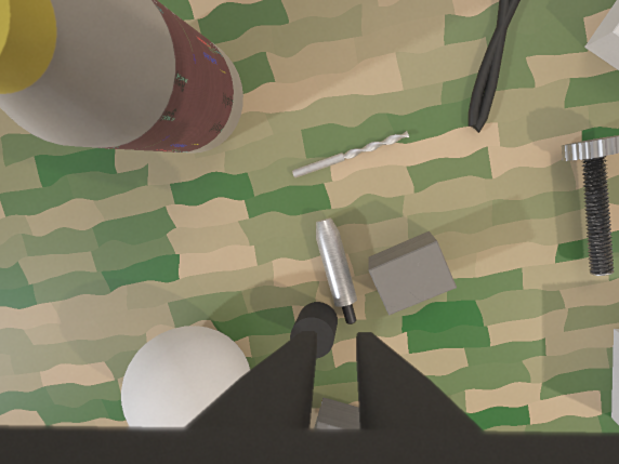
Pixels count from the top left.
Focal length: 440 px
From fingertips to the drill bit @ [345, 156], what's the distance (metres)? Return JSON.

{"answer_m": 0.098}

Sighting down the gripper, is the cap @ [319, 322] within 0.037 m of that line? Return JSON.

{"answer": true}

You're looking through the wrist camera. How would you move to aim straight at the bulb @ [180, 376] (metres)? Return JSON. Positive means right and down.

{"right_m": -0.064, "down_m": 0.033}

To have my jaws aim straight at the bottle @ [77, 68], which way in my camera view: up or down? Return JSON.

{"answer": "up"}

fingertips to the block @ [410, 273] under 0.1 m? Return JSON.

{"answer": true}

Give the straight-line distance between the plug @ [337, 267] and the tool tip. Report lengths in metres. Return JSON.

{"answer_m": 0.073}

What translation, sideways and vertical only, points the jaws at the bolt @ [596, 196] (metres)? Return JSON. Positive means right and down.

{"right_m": 0.111, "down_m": -0.036}

